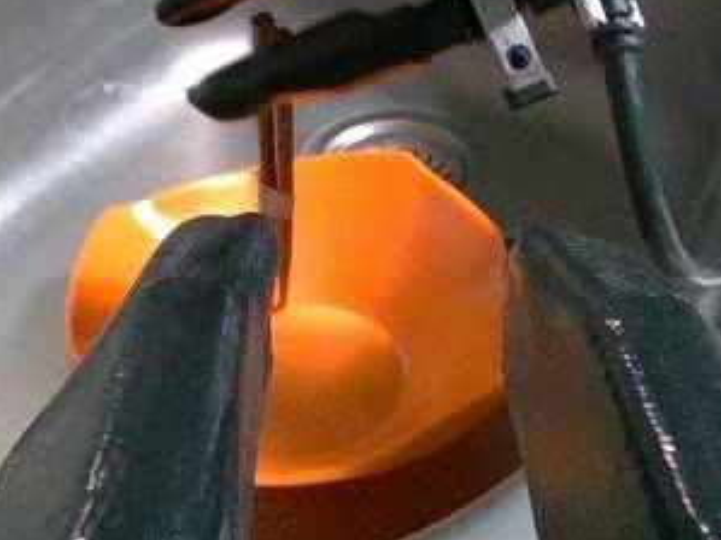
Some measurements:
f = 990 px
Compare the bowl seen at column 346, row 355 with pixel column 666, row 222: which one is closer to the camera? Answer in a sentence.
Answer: Of the two, the bowl seen at column 346, row 355 and pixel column 666, row 222, the one nearest the camera is pixel column 666, row 222.
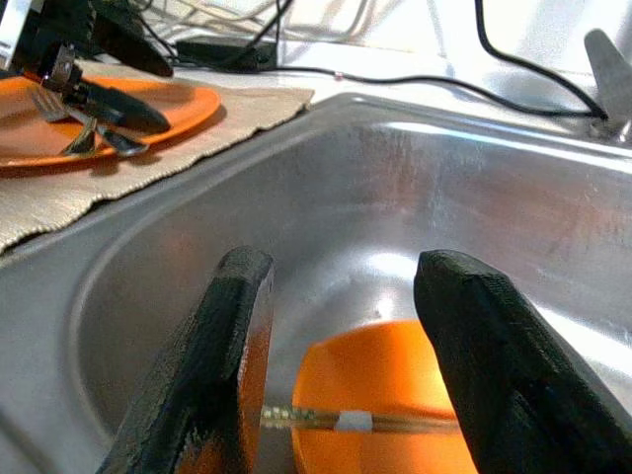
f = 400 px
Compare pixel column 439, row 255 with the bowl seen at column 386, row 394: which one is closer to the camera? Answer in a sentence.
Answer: Of the two, pixel column 439, row 255 and the bowl seen at column 386, row 394, the one nearest the camera is pixel column 439, row 255.
